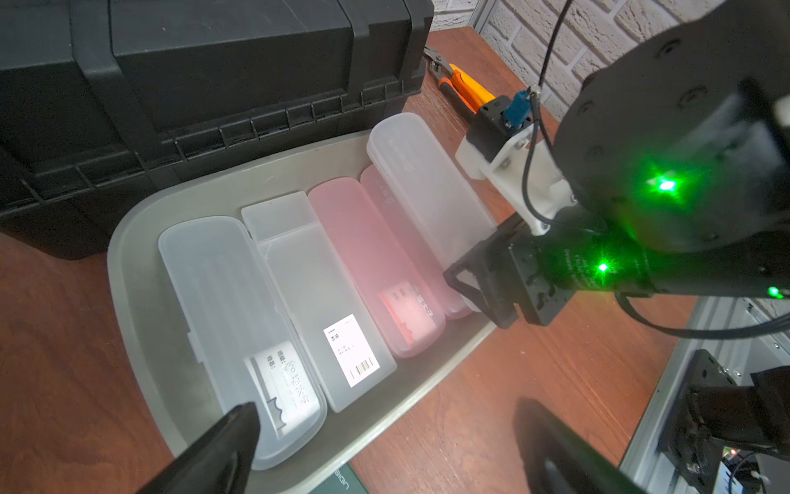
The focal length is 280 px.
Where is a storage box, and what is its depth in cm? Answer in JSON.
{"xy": [171, 376], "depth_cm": 20.1}
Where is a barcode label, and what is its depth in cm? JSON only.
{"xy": [347, 340], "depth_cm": 26.8}
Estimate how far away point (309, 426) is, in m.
0.236
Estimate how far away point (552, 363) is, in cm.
35.6
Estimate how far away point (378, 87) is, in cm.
29.6
